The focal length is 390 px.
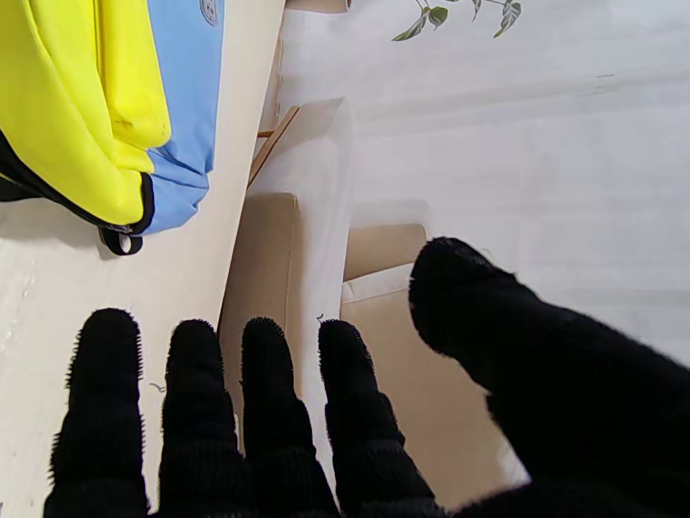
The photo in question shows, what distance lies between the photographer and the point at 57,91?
160mm

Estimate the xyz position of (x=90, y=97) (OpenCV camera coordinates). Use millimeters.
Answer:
(-123, -78, 183)

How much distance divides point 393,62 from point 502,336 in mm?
817

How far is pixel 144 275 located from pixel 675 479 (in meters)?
0.356

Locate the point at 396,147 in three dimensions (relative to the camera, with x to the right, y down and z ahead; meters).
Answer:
(0.087, -0.192, 0.683)

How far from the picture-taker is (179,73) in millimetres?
296

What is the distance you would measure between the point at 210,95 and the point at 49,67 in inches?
7.92

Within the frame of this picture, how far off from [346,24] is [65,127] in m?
0.833

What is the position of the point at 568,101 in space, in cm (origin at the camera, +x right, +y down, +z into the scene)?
(35.6, -25.2, 64.5)

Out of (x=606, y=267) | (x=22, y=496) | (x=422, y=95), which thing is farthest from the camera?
(x=422, y=95)

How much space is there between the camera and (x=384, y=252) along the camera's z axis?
58.9 centimetres

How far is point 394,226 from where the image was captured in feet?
1.978

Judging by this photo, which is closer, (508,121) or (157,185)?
(157,185)

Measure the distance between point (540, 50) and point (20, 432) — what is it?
2.837 feet

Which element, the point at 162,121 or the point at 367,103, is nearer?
the point at 162,121

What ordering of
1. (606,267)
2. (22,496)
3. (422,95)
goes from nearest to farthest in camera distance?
1. (22,496)
2. (606,267)
3. (422,95)

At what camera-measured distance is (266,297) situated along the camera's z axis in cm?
57.7

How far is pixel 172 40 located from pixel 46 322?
0.719 feet

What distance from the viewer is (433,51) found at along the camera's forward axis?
2.518ft

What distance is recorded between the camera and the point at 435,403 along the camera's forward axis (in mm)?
498

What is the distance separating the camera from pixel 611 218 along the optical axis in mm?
539

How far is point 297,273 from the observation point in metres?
0.585

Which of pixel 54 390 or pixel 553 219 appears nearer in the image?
pixel 54 390
